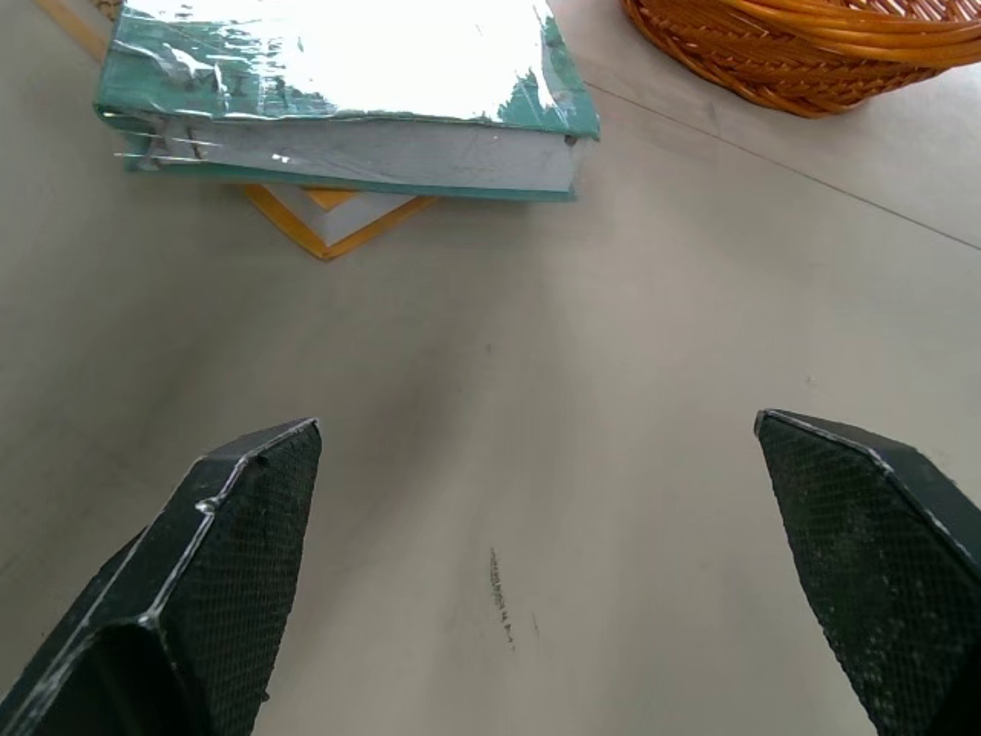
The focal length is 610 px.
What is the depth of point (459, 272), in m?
0.225
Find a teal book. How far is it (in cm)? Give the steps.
Pixel: (347, 86)
Opposite edges: (97, 100), (590, 100)
Apparent span = 590 - 97 = 493 px
Physical span ≈ 15.7 cm
Distance = focal length * physical span / apparent span = 610 * 15.7 / 493 = 19.4 cm
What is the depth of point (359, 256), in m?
0.219
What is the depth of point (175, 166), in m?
0.180
